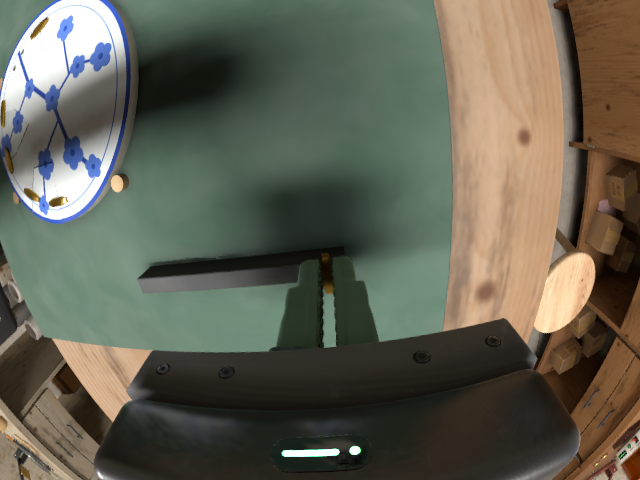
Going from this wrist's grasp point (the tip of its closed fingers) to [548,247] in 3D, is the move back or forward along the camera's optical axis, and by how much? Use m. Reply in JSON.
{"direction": "forward", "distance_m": 0.031}

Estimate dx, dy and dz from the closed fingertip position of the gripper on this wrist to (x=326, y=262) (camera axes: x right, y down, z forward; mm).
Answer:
(-1, -7, -6)

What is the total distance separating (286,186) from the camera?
0.168 meters

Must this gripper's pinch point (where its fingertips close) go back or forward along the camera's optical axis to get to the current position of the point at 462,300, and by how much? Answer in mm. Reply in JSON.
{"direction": "forward", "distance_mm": 49}

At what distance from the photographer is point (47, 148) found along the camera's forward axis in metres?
0.145

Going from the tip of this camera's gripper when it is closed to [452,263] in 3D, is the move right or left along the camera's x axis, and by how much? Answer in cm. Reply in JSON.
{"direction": "right", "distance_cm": 9.5}

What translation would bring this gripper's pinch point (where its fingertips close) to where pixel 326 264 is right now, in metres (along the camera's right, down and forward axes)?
(-0.001, -0.006, -0.005)

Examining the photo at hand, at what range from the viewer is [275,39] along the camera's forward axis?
136 mm

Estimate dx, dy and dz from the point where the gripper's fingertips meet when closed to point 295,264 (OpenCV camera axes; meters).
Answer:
(-0.018, -0.005, 0.003)

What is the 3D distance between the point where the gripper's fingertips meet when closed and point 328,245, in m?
0.025

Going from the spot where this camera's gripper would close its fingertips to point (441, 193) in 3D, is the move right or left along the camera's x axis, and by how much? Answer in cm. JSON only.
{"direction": "right", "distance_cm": 7.2}

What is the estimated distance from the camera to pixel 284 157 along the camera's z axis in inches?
6.38

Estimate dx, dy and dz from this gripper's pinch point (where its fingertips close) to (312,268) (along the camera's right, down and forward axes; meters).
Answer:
(-0.008, -0.004, -0.014)

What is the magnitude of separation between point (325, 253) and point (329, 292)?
0.080ft

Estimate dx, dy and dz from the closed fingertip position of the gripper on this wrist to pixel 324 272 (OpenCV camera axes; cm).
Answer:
(-0.2, -0.1, -0.3)

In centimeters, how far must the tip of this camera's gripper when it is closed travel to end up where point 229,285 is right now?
6.2

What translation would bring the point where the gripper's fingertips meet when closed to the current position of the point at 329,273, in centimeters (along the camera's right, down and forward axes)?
(0.1, 0.0, -0.3)

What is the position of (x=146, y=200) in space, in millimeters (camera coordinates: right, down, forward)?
(-119, -27, 172)
